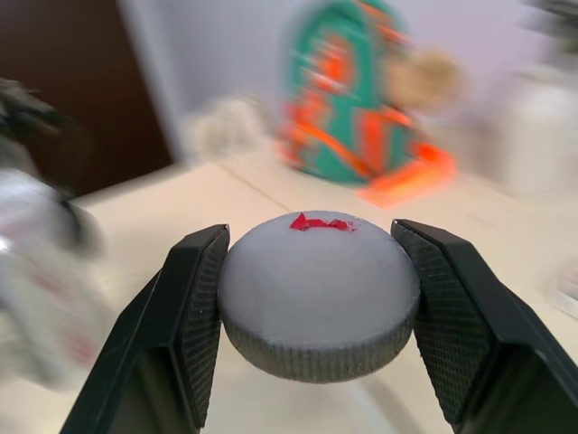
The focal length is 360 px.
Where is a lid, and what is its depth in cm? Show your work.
Pixel: (318, 293)
Opposite edges: (218, 297), (418, 297)
Size in pixels = 418 - 218 = 200 px
Real size ≈ 4.4 cm
Depth = focal length × real size / size in pixels = 360 × 4.4 / 200 = 7.9 cm
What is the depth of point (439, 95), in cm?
41.5
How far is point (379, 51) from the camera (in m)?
0.45
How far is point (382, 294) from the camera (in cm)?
7.5
